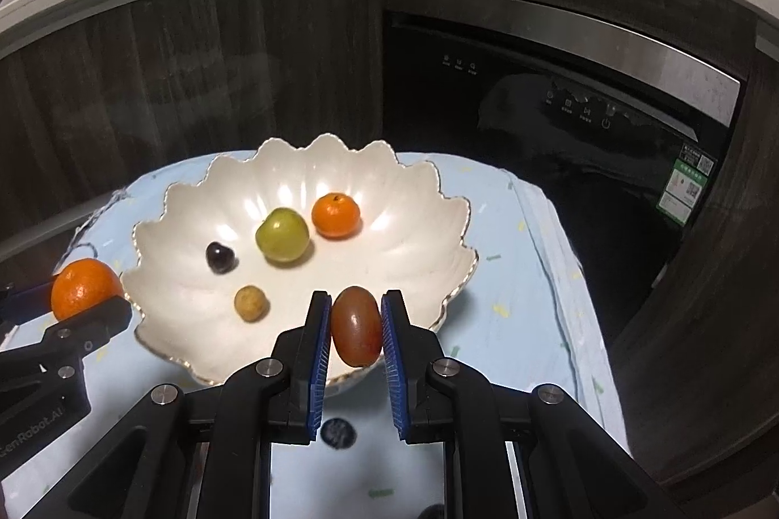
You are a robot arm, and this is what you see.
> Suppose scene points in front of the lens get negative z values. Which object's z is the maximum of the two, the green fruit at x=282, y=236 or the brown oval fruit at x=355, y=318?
the brown oval fruit
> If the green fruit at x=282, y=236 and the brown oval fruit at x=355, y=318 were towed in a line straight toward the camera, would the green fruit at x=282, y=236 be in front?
no
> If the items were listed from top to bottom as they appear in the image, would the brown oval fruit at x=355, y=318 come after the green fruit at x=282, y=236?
yes
